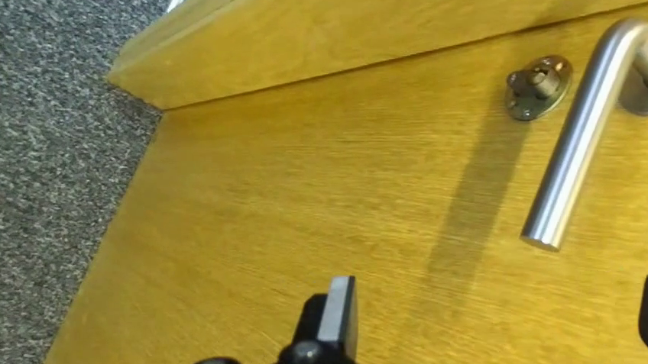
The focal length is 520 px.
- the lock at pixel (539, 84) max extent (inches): 2
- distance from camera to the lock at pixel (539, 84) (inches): 13
